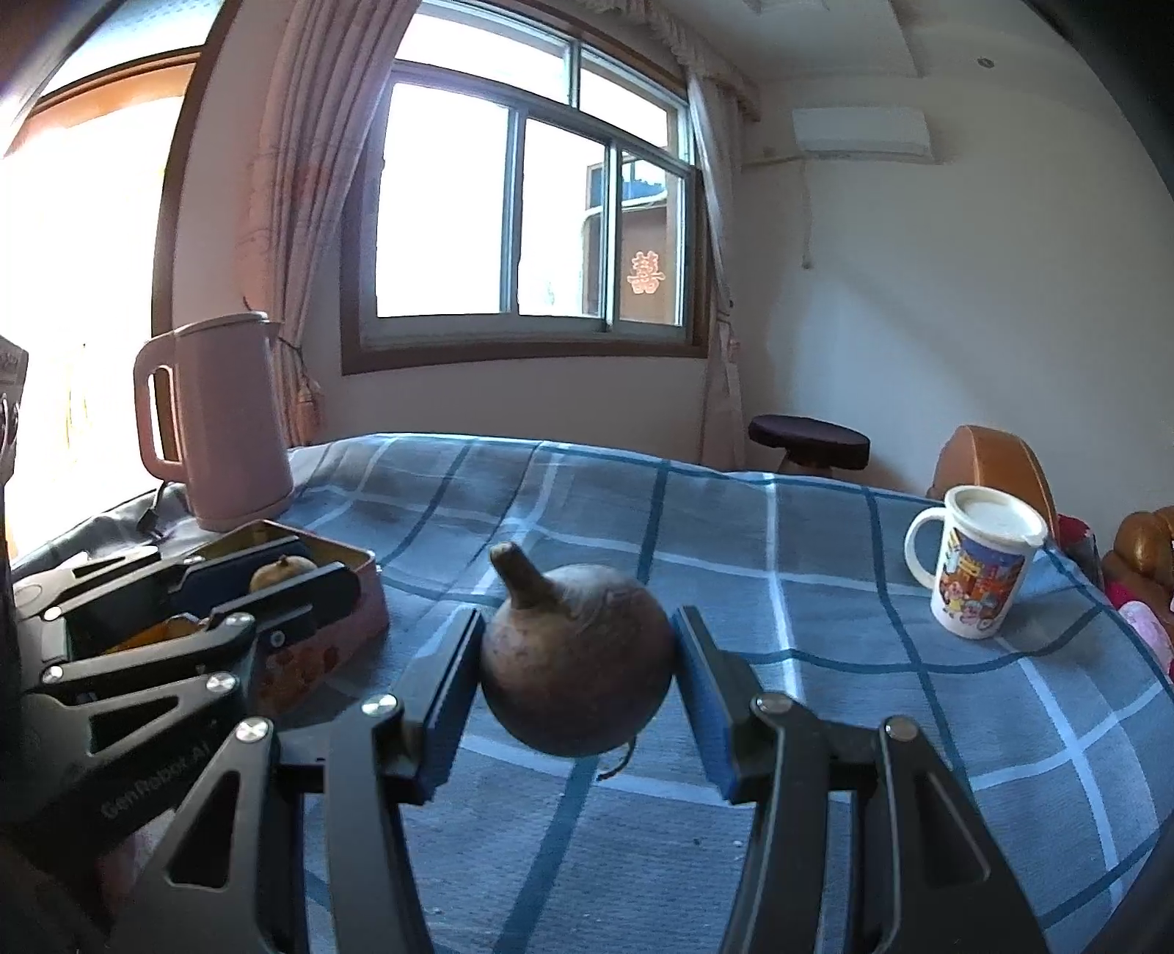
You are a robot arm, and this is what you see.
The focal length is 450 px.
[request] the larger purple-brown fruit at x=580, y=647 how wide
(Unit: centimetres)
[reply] About 4.4 cm.
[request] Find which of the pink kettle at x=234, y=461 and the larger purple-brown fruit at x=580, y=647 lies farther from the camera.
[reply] The pink kettle.
